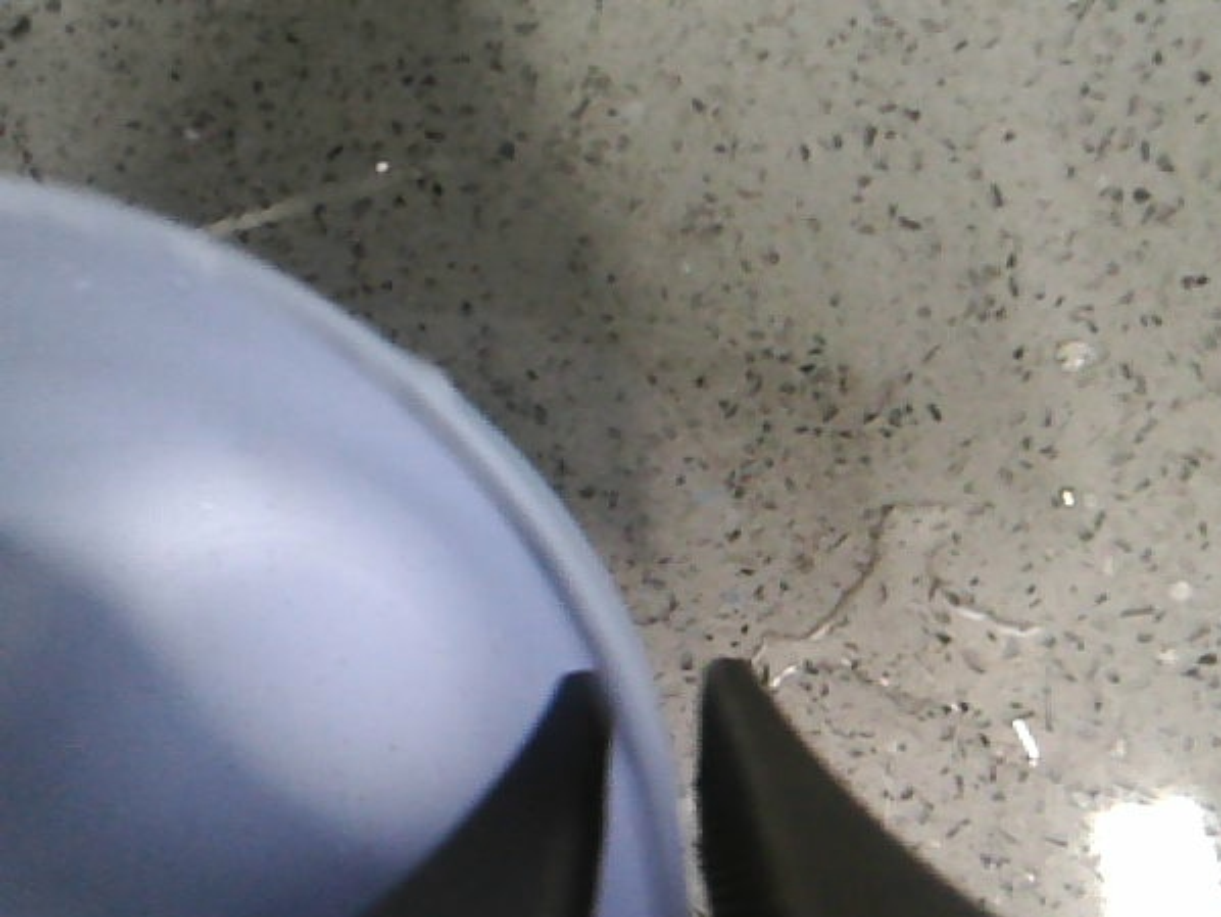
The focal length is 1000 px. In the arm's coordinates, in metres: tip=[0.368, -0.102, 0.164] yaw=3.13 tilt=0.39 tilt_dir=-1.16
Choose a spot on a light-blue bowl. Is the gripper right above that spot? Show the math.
Light-blue bowl: pixel (246, 636)
Where the gripper would land: (709, 665)
Error right in the image ≈ -0.076 m
Error up in the image ≈ 0.006 m
Image right, in the arm's axes = (cos(yaw), sin(yaw)) = (cos(3.13), sin(3.13)) = (-1.000, 0.012)
Image up, in the arm's axes = (-sin(yaw), cos(yaw)) = (-0.012, -1.000)
Move = error right * image right + error up * image up = -0.076 * (-1.000, 0.012) + 0.006 * (-0.012, -1.000) = (0.076, -0.007) m
Target = tip + move = (0.368, -0.102) + (0.076, -0.007) = (0.444, -0.109) m
Distance to move = sqrt(0.076^2 + (-0.007)^2) = 0.076 m
Lined up (within 0.02 m)? 0.076 >= 0.02, so no
